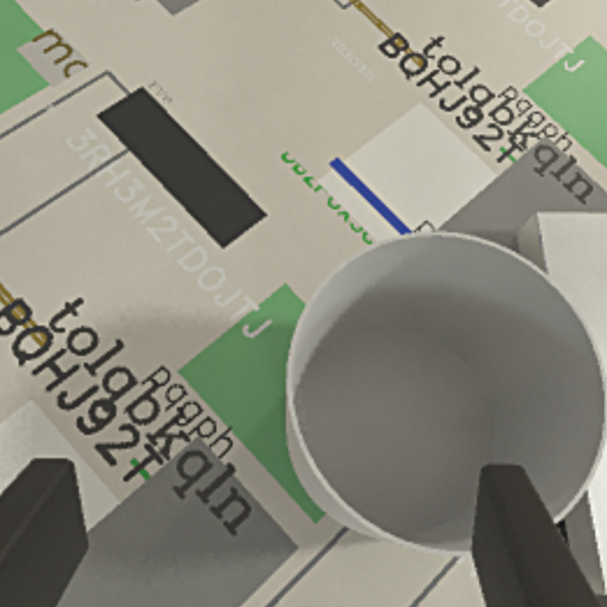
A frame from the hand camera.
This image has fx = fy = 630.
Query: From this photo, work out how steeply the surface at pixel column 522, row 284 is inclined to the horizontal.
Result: 88°
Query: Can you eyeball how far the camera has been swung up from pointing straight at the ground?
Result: 21°
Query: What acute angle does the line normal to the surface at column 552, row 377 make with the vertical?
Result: 87°
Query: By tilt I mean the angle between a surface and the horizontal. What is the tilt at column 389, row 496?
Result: 0°
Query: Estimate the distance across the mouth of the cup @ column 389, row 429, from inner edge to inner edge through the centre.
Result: 0.075 m
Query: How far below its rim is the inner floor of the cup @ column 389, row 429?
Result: 0.063 m
